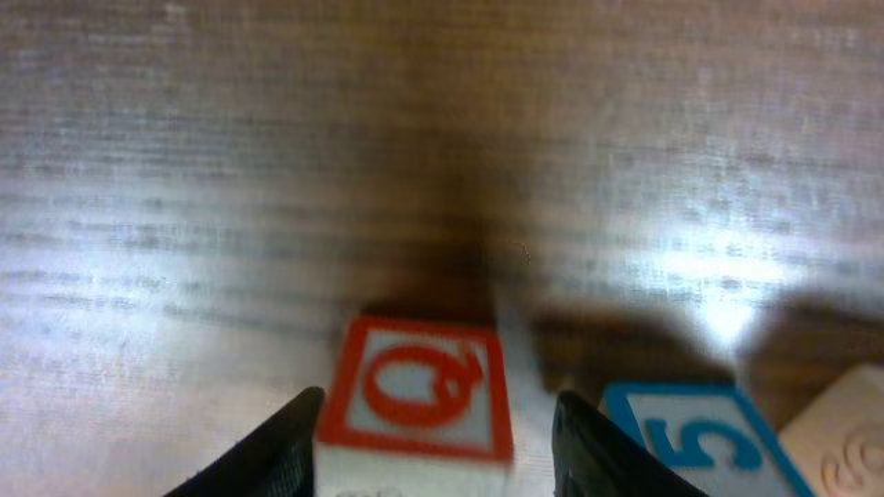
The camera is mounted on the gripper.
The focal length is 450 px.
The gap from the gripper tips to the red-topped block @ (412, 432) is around 3 cm.
